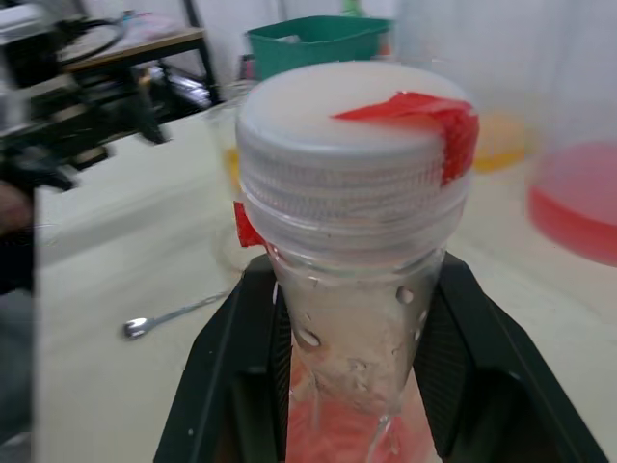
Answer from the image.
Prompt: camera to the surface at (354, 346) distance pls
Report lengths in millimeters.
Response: 77

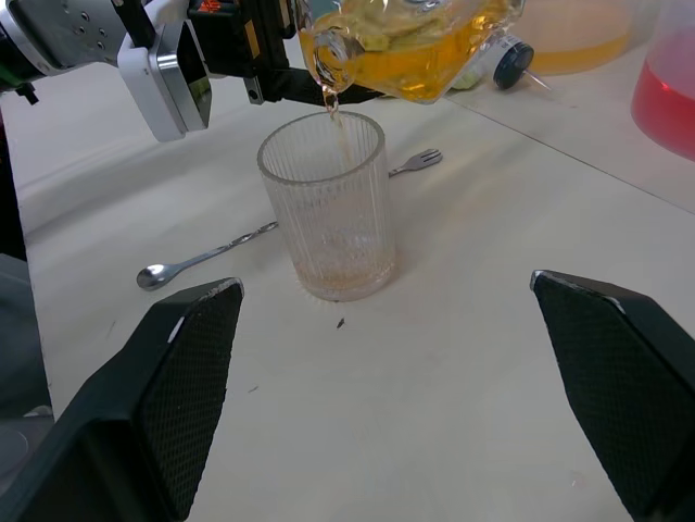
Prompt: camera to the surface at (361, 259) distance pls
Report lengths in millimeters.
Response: 250

